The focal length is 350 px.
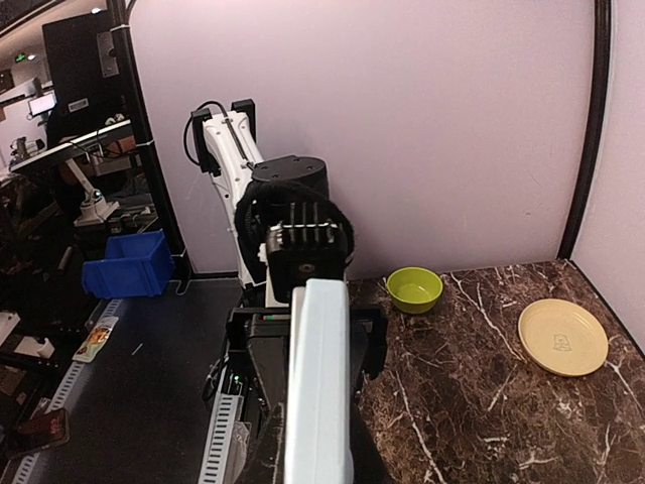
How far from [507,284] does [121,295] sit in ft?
3.060

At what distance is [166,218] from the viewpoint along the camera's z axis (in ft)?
2.472

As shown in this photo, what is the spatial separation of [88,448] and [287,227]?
599 mm

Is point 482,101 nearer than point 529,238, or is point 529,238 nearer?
point 482,101

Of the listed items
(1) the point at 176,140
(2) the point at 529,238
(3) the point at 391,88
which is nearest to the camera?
(3) the point at 391,88

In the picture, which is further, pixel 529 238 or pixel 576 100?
pixel 529 238

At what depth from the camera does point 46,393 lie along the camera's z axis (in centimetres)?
52.9

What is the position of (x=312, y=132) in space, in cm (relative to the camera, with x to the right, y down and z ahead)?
(0.0, -21.7, 65.9)

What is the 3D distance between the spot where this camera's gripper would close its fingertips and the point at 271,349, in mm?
93

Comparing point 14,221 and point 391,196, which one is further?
point 14,221

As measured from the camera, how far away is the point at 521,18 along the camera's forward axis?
0.506 metres

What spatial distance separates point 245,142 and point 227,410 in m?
0.417

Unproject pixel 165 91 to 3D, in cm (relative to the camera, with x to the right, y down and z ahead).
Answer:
(-29.6, -30.5, 60.8)

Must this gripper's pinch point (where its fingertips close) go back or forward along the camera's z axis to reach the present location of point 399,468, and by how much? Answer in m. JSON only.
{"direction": "forward", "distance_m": 0.313}

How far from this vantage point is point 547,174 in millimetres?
688

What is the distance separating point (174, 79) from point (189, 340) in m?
0.527

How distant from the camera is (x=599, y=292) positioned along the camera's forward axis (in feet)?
2.088

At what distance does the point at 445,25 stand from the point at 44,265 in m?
3.311

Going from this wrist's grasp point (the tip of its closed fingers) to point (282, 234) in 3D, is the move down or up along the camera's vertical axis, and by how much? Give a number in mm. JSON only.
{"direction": "up", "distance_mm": 55}

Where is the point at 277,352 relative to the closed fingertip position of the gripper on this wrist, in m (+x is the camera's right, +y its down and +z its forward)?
(-0.020, 0.008, 0.088)

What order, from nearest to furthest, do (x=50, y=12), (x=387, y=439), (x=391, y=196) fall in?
(x=387, y=439) < (x=391, y=196) < (x=50, y=12)

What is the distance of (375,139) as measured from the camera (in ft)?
2.181

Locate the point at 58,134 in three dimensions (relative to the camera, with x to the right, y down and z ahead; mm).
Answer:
(-625, -266, 663)

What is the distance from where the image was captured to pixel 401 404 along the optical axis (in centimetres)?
49.8

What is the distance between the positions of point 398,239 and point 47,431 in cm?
84.9

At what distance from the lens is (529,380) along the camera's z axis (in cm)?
48.5

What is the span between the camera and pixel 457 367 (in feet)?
1.774
